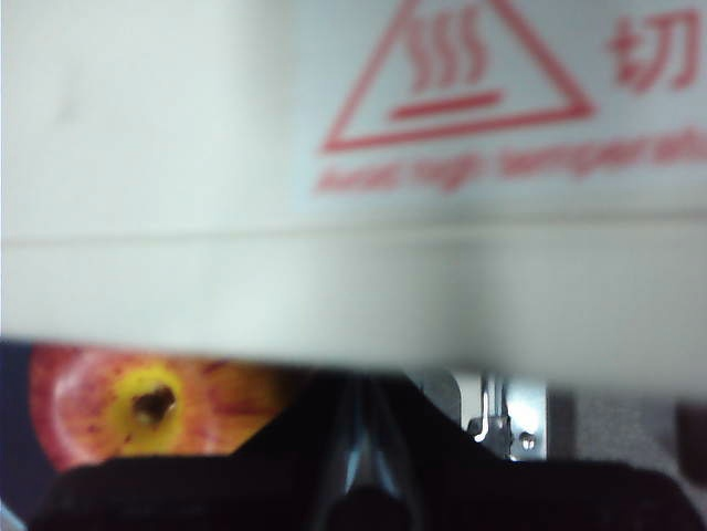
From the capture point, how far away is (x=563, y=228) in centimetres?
7.7

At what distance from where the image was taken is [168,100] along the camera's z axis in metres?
0.10

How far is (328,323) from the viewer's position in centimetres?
9.1

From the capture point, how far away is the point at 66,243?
114mm

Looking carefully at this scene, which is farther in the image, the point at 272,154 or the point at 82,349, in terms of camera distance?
the point at 82,349

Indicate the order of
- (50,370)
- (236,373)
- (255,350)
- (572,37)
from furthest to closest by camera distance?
(50,370) > (236,373) > (255,350) > (572,37)

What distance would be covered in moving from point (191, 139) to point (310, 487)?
68 mm

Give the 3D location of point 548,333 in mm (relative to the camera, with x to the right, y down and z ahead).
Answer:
(29, 11, 79)

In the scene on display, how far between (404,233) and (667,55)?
0.05m

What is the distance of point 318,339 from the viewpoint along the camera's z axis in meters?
0.09

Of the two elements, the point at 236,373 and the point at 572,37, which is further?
the point at 236,373

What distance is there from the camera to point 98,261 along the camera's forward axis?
111mm

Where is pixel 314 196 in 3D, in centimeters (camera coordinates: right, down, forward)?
(-0.9, -1.2, 9.0)

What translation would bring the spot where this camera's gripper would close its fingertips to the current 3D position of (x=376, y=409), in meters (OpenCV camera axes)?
(0.003, 0.004, -0.031)

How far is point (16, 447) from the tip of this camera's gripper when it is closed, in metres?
0.12

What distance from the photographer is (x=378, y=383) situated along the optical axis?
0.11m

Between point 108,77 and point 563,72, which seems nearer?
point 563,72

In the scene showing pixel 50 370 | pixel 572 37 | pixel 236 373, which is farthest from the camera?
pixel 50 370

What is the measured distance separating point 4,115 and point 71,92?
22 mm

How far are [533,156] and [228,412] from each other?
0.09 meters

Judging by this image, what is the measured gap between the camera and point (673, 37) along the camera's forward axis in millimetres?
70

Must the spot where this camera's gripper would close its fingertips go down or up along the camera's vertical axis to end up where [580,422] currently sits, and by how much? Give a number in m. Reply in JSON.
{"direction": "down", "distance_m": 0.045}

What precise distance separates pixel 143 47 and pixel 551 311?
9.2 cm

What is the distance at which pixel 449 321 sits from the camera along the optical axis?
3.29 inches

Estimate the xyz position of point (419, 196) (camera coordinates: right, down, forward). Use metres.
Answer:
(0.010, -0.011, 0.084)

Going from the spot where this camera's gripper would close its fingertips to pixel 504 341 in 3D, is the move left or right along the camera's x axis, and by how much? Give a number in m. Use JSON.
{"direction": "right", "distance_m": 0.023}

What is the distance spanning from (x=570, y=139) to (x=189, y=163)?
0.228 ft
